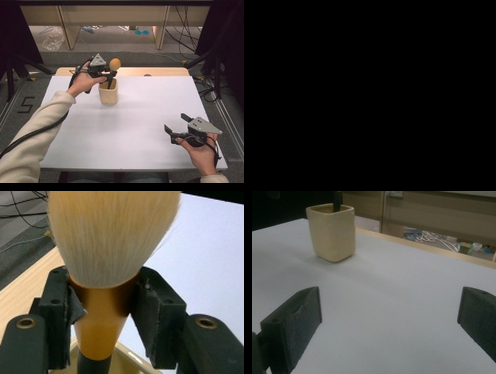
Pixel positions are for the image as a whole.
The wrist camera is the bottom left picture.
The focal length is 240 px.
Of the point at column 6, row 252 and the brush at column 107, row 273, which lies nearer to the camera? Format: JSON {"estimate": "brush at column 107, row 273"}
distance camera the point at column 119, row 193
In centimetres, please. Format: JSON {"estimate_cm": 6.3}
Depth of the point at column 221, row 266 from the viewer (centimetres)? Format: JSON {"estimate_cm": 36.4}
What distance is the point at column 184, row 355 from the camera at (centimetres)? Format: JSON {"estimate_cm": 7.8}
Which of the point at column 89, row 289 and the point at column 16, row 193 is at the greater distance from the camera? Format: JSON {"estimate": "point at column 16, row 193"}
